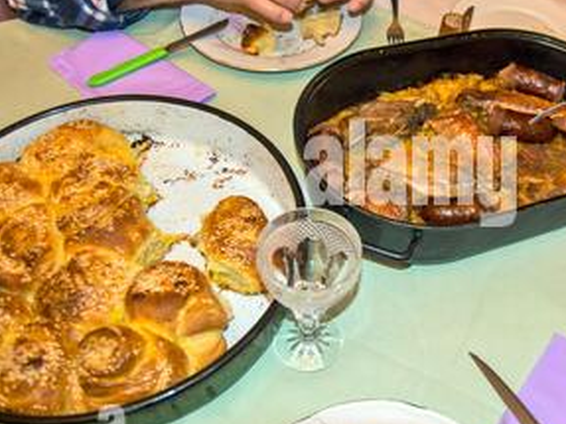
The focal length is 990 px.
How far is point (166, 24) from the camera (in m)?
1.135
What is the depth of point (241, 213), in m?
0.893
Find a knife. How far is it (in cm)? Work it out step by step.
Pixel: (152, 56)
Edge pixels: (87, 83), (227, 22)
Size in pixels = sqrt((227 - 87)^2 + (83 - 22)^2) = 153 px
Actual size ≈ 16.3 cm
Distance = focal length * actual size / size in pixels = 990 * 16.3 / 153 = 105.5 cm
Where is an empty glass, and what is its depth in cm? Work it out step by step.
Pixel: (308, 281)
Edge pixels: (308, 369), (310, 210)
Size in pixels = sqrt((310 - 308)^2 + (369 - 210)^2) = 159 px
Actual size ≈ 13.7 cm
Distance = focal length * actual size / size in pixels = 990 * 13.7 / 159 = 85.3 cm
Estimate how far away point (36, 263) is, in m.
0.840
